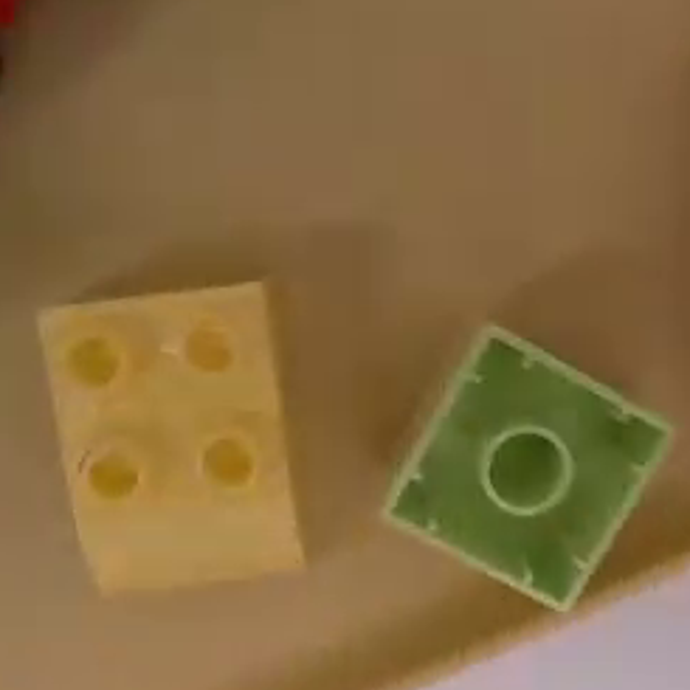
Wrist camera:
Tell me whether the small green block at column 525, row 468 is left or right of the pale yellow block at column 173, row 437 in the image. Right
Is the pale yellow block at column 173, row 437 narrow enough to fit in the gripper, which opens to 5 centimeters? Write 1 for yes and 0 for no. 1
